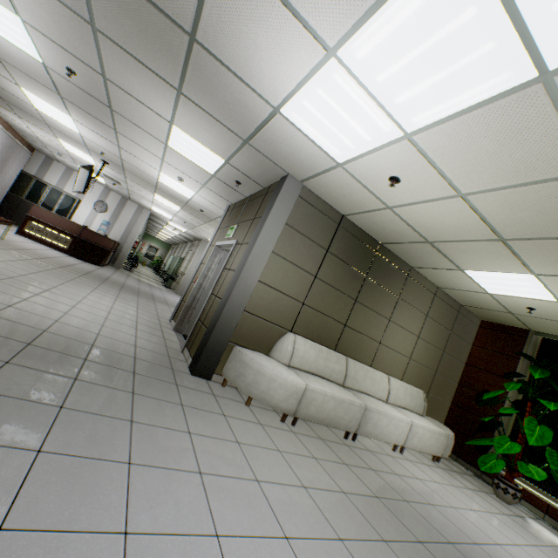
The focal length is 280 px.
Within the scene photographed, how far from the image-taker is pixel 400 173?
10.4ft

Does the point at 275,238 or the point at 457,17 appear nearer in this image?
the point at 457,17

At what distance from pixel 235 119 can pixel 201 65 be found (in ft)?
2.36

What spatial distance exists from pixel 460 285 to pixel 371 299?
5.99ft

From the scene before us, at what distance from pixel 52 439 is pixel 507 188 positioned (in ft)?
13.7

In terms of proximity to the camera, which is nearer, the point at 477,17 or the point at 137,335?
the point at 477,17

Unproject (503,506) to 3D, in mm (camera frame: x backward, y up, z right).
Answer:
(-4559, -3711, 3668)

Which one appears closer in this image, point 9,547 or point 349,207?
point 9,547

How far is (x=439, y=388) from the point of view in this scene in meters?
6.51

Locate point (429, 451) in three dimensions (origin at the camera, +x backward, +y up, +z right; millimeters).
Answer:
(-5109, -3153, 2754)

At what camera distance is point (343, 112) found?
270 cm

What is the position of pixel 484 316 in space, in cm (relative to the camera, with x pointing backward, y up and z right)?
(-667, -91, 491)

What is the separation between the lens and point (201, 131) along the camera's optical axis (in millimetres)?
4234

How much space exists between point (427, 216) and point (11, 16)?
6.00m

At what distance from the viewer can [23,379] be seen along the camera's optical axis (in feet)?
7.02

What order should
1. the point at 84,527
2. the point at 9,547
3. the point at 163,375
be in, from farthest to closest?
the point at 163,375 > the point at 84,527 > the point at 9,547

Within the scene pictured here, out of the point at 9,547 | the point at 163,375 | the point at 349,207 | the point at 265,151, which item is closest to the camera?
the point at 9,547

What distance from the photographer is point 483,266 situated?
4348 millimetres

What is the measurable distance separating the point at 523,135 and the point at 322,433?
400 cm

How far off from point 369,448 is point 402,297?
2.85 m

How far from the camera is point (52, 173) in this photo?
12.4 m

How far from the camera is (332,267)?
4840mm

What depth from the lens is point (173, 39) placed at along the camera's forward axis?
2.77 m
